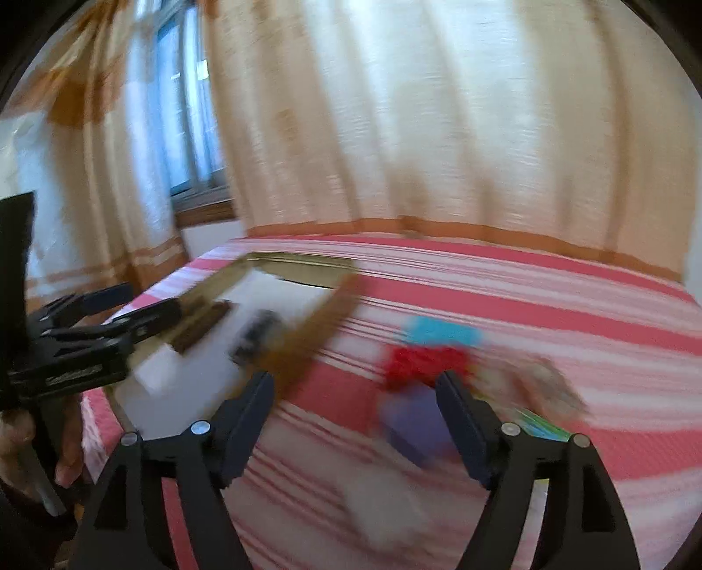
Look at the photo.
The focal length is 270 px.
The Euclidean distance from the purple block at (413, 421) to the striped table at (549, 307) measures 10.0in.
Relative to the camera, the striped table at (549, 307) sits at a depth of 10.7in.
In this image, the depth of the purple block at (413, 421) is roughly 5.4in.
The distance from the camera to the point at (271, 240) is 24.0in.
The estimated depth of the point at (134, 245) from the camera is 33.0in.
